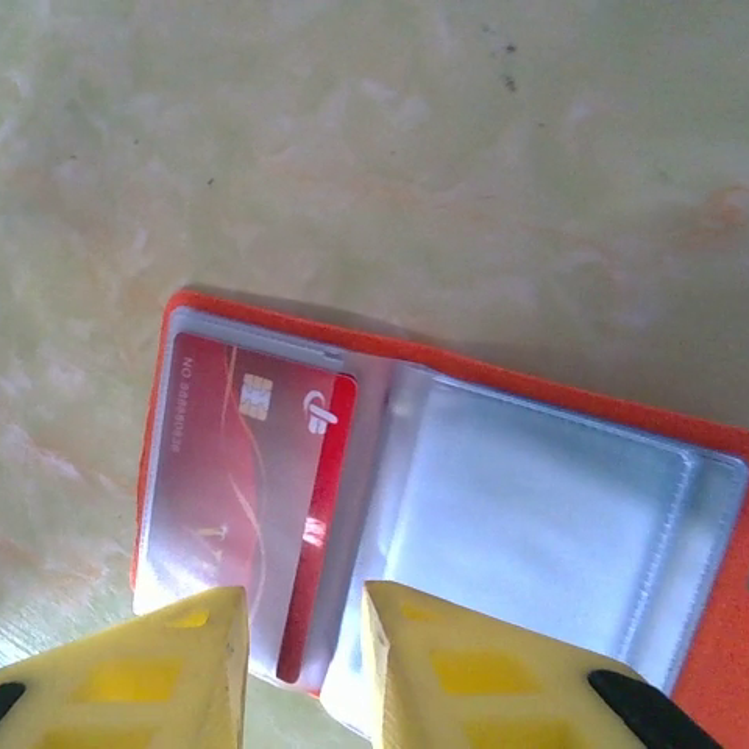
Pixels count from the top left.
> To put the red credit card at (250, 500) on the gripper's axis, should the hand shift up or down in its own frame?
Down
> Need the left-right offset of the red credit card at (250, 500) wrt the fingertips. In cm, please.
Left: 1.3 cm
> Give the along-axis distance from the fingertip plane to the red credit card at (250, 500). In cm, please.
About 6.4 cm
